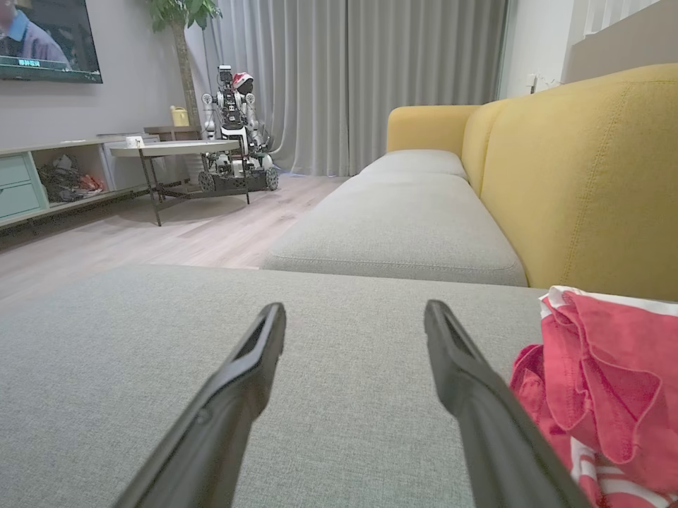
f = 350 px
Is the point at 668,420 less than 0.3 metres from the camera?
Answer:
Yes.
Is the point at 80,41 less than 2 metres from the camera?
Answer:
No.
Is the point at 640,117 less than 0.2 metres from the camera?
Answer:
No.
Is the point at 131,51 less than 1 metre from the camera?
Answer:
No.
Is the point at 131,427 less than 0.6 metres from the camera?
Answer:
Yes.
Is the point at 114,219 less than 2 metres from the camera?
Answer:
No.
